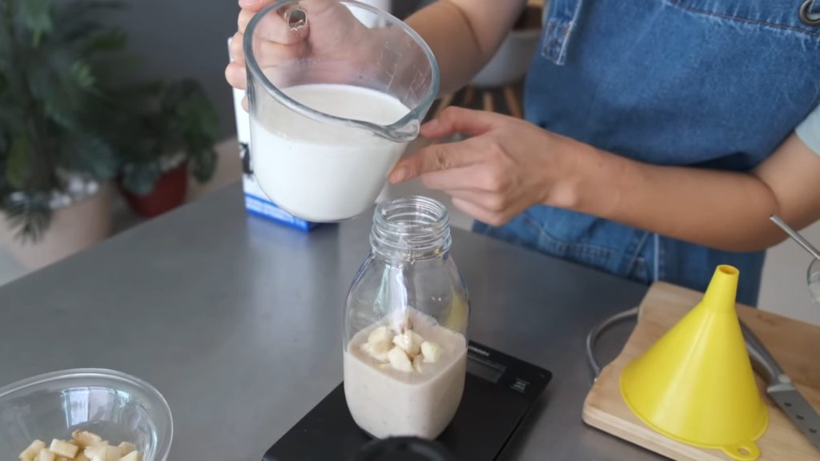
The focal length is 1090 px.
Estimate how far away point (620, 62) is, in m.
0.80
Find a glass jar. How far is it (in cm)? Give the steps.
Position in the image: (407, 325)
Edge pixels: (400, 434), (413, 197)
Size in pixels = sqrt((413 - 400)^2 + (434 - 197)^2) = 237 px
Actual size ≈ 13.6 cm
Depth = focal length * actual size / size in pixels = 1090 * 13.6 / 237 = 62.5 cm
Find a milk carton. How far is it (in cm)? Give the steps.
Position in the image: (247, 176)
Edge pixels: (228, 38), (275, 221)
Size in pixels = sqrt((275 - 228)^2 + (221 - 38)^2) = 189 px
Actual size ≈ 14.7 cm
Depth = focal length * actual size / size in pixels = 1090 * 14.7 / 189 = 84.8 cm
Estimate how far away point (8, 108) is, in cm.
139.0
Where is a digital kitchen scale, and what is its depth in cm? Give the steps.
Position in the image: (462, 437)
Edge pixels: (265, 454), (543, 390)
Size in pixels = sqrt((543 - 265)^2 + (454 - 390)^2) = 285 px
Actual size ≈ 16.9 cm
Depth = focal length * actual size / size in pixels = 1090 * 16.9 / 285 = 64.6 cm
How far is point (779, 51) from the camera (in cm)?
74.0
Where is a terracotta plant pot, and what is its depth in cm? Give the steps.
Position in the image: (162, 194)
Edge pixels: (134, 210), (186, 177)
Size in pixels = sqrt((186 - 134)^2 + (210 - 177)^2) = 62 px
Actual size ≈ 9.7 cm
Depth = focal length * actual size / size in pixels = 1090 * 9.7 / 62 = 170.5 cm
